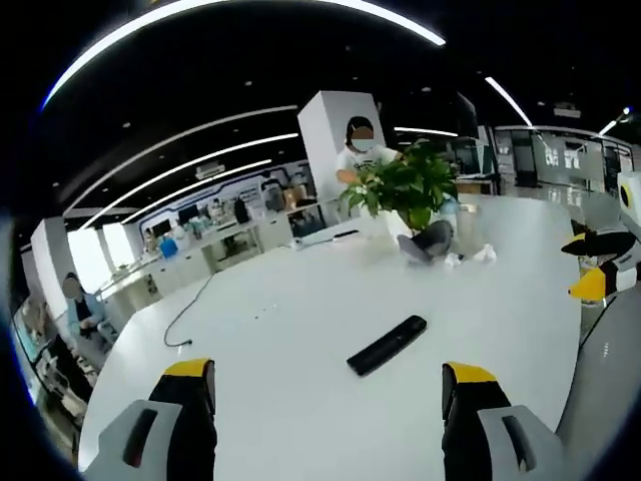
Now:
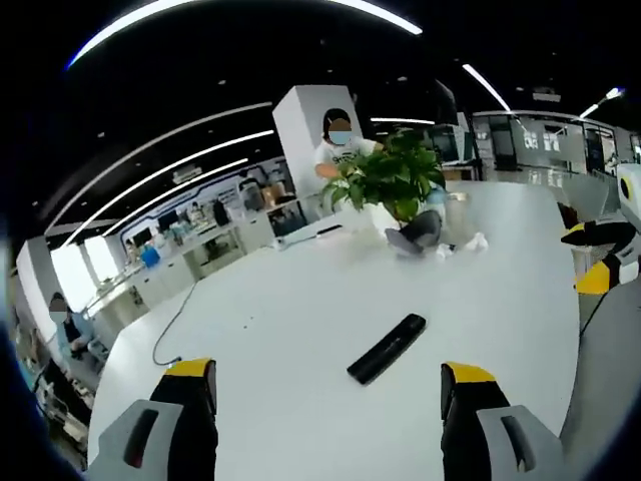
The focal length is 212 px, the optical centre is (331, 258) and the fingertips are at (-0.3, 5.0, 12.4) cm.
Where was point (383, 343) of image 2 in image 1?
[384, 339]
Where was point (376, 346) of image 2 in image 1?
[377, 341]
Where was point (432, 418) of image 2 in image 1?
[433, 417]
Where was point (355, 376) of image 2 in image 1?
[354, 367]
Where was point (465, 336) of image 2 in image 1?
[467, 338]
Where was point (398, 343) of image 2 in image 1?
[398, 340]
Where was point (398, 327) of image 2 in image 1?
[399, 326]
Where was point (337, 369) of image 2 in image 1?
[337, 362]
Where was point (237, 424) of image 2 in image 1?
[239, 415]
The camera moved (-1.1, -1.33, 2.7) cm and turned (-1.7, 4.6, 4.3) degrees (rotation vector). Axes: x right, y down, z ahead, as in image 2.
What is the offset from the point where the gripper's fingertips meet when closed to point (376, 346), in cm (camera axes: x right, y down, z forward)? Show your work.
Match in image 1: (377, 341)
Lens distortion: small
With the camera's turn undone = (377, 341) rotated by (1.7, -4.6, -4.3) degrees = (365, 330)
Disparity in y = 330 - 346 = -16 px
Pixels from centre = 330 - 258 = 72 px
Depth = (focal length · move down - pixels from centre · move ahead) / disparity = (212 · (-1.33) - 72 · 2.7) / (-16) = (-281.96 - 194.4) / (-16) = -476.36 / (-16) = 29.8 cm
Right of the camera ≈ 6.7 cm
Down from the camera ≈ 13.4 cm
Offset = (right, down, depth) - fingertips = (6.7, 13.4, 29.8) - (-0.3, 5.0, 12.4) = (7.0, 8.4, 17.4) cm
Between the fingers? no
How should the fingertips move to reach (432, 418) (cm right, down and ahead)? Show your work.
Match in image 1: (433, 417)
Lens distortion: too large to triangulate
Depth by eye ≈ 17.8 cm
Right of the camera ≈ 12.0 cm
Down from the camera ≈ 19.1 cm
Offset = (right, down, depth) - fingertips = (12.0, 19.1, 17.8) - (-0.3, 5.0, 12.4) = (12.3, 14.1, 5.4) cm
Between the fingers? no
